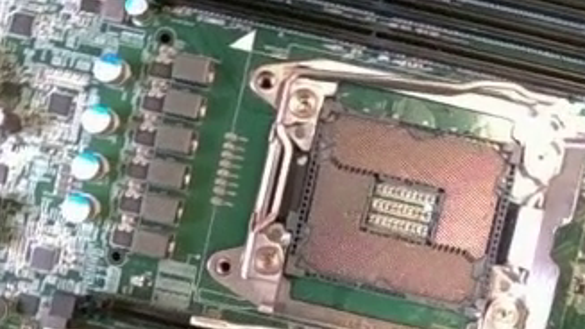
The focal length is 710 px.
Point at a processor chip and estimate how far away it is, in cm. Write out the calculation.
Position in the image: (403, 202)
Endpoints: (306, 188), (499, 228)
Apparent size = √((499 - 306)² + (228 - 188)²) = 197 px
True size ≈ 5.7 cm
Distance = focal length × true size / apparent size = 710 × 5.7 / 197 = 20.5 cm
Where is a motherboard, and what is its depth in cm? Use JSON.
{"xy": [279, 149], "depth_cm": 20.6}
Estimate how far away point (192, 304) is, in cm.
21.0
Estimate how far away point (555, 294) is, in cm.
19.2
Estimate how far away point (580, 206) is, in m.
0.205
